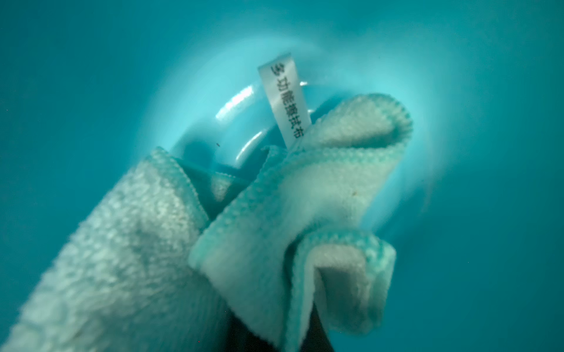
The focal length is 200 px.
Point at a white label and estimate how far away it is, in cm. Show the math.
Position in the image: (279, 74)
Opposite edges: (271, 106), (303, 95)
Apparent size = sqrt((303 - 271)^2 + (106 - 95)^2) = 34 px
True size: about 1.5 cm
Distance from the camera = focal length * true size / apparent size = 200 * 1.5 / 34 = 8.8 cm
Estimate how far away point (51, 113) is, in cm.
6.8
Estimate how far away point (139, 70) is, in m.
0.076
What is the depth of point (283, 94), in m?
0.088
